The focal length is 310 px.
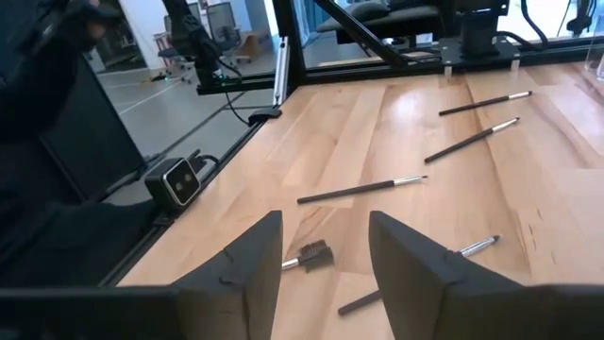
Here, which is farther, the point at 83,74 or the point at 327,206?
the point at 83,74

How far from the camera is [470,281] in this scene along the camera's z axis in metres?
0.061

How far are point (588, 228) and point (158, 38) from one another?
5730 millimetres

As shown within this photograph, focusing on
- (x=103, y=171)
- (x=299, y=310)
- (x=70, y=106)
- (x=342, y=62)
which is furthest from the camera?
(x=103, y=171)

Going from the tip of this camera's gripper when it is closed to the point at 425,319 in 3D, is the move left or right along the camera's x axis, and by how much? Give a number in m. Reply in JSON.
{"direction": "right", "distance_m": 0.018}

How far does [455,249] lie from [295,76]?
1.754 ft

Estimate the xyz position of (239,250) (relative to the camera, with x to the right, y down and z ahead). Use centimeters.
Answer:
(-1.4, 1.9, 7.3)

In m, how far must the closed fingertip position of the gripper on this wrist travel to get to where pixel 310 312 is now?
0.142

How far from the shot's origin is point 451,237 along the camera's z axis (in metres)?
0.257

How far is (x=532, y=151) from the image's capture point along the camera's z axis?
33.4 centimetres

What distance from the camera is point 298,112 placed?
56.1cm

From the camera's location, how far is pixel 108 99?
2180 millimetres

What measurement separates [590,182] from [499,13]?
0.376 m

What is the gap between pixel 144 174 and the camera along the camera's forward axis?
7.638 ft

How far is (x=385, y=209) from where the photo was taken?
30.2 centimetres

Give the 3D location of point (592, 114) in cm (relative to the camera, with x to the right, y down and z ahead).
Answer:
(35.8, -7.1, 37.3)

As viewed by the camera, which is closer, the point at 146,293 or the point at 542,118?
the point at 146,293

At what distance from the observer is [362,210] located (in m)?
0.307

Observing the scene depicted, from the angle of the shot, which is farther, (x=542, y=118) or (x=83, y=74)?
(x=83, y=74)

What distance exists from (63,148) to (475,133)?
7.532 ft

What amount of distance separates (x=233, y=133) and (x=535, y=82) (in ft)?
7.764

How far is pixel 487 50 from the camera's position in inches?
21.90

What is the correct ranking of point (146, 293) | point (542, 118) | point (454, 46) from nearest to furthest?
point (146, 293) → point (542, 118) → point (454, 46)

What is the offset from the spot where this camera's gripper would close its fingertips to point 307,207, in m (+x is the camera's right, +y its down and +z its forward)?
(-0.002, 0.018, 0.219)

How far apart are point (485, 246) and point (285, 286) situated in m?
0.163

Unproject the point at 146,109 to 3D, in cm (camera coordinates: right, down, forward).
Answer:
(-192.4, -79.9, 385.1)

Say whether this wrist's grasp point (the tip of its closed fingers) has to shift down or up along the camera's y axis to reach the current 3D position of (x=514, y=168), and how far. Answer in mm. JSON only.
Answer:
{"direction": "up", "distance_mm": 23}
